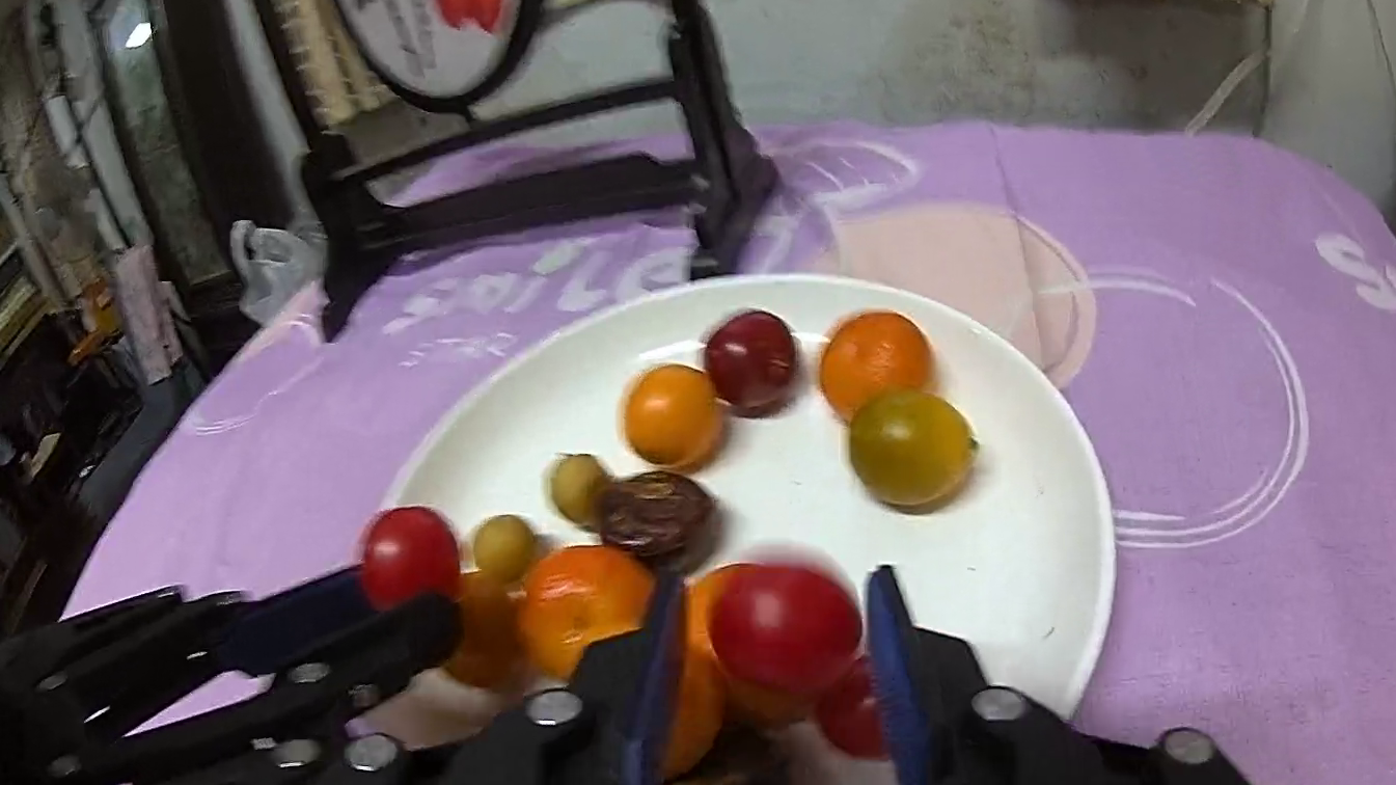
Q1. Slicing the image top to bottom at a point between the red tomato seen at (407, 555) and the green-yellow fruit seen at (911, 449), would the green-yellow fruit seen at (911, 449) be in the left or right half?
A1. right

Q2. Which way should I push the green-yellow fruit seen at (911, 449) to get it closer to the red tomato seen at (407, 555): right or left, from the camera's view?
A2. left

